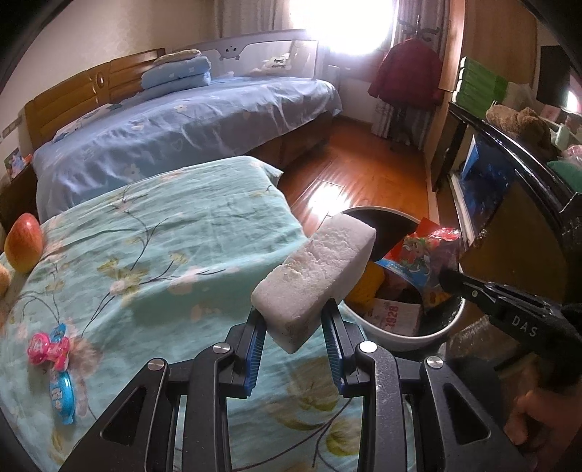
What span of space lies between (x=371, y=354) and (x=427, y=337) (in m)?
0.146

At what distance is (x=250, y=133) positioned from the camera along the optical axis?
71.6 centimetres

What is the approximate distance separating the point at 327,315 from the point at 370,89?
2142 mm

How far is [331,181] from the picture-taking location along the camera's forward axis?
1.211 metres

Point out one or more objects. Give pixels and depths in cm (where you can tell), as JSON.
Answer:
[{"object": "teal bedspread", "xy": [163, 232], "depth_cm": 22.0}, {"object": "apple", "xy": [23, 243]}, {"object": "white foam block", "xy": [320, 268], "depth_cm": 10.6}]

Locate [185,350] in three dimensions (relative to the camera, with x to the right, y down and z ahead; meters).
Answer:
(-0.081, 0.076, 0.140)

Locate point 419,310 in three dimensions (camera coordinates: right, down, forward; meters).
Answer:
(0.168, 0.083, 0.261)

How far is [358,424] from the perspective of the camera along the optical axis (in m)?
0.109

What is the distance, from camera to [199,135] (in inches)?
20.80

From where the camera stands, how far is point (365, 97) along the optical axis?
6.043 feet

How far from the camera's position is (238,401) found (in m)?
0.120

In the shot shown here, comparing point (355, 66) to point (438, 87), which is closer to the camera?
point (438, 87)

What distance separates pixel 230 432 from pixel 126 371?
0.095 m

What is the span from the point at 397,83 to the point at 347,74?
668 mm

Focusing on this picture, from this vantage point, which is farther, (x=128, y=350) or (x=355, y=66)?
(x=355, y=66)

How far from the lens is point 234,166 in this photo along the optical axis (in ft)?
1.035

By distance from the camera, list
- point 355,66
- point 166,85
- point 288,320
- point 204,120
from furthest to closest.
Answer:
point 355,66
point 166,85
point 204,120
point 288,320

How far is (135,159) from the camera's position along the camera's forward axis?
0.384 metres
